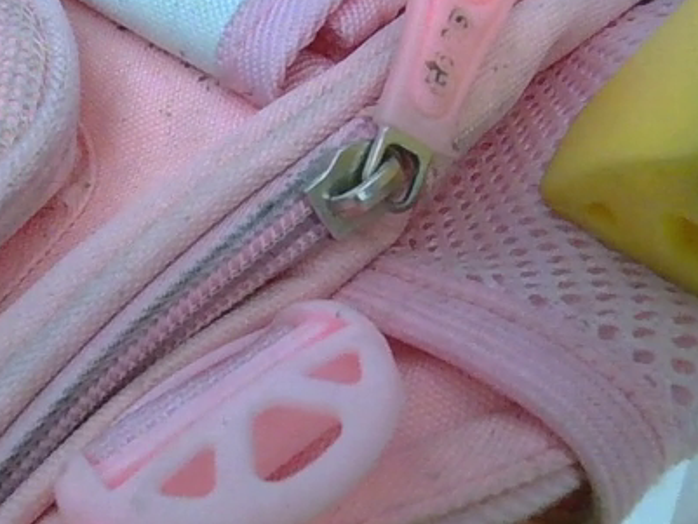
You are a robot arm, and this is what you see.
Question: Depth of the surface at (658, 425) from the viewer?
1: 59 millimeters
2: 30 millimeters
3: 15 millimeters
Answer: 1

Question: What's the camera's distance to the surface at (690, 397)?
1: 60 millimeters
2: 101 millimeters
3: 36 millimeters
Answer: 1

Question: What is the distance between the surface at (658, 425) and the surface at (547, 267), measured point to point?
Answer: 20 millimeters

Question: Is the surface at (587, 350) at less than 100 millimeters from the camera?
1: Yes
2: No
Answer: 1

Question: How much distance separates the camera from the surface at (538, 134)?
1: 19 millimeters
2: 39 millimeters
3: 83 millimeters
4: 9 millimeters
Answer: 3

